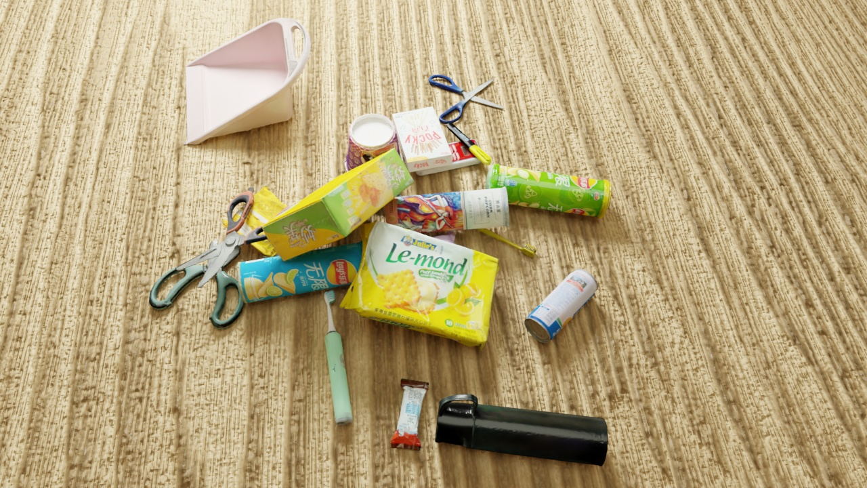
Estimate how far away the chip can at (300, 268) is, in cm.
102.6
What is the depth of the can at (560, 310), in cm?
102.4
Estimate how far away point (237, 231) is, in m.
1.021
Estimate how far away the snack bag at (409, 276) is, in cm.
99.3
